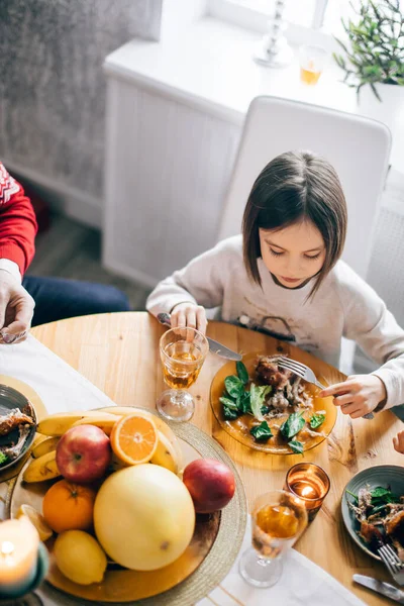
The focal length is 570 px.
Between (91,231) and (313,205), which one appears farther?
(91,231)

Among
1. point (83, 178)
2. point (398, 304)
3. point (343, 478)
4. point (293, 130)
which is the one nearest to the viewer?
point (343, 478)

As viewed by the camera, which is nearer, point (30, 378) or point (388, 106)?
point (30, 378)

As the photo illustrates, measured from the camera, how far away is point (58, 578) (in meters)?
0.84

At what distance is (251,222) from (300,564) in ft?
2.24

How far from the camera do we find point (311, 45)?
185cm

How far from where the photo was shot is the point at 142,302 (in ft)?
7.98

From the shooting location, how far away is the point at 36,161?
262 centimetres

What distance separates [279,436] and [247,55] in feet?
4.70

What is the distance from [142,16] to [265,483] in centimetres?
162

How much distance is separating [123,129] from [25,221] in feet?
2.30

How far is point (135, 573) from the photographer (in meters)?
0.86

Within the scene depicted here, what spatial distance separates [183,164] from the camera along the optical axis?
2.00 meters

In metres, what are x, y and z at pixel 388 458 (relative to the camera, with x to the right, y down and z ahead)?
(0.37, 0.30, 1.12)

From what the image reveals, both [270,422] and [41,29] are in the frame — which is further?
[41,29]

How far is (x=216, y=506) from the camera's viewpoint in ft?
2.96

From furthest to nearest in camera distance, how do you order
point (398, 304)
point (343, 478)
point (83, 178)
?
point (83, 178), point (398, 304), point (343, 478)

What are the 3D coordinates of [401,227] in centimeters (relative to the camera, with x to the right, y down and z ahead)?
(62, -23, 179)

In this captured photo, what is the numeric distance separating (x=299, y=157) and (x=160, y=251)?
1152 mm

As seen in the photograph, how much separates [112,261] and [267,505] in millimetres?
1706

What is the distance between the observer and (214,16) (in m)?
2.18

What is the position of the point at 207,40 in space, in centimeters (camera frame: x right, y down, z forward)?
(2, -94, 205)

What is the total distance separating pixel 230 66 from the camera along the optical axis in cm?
194
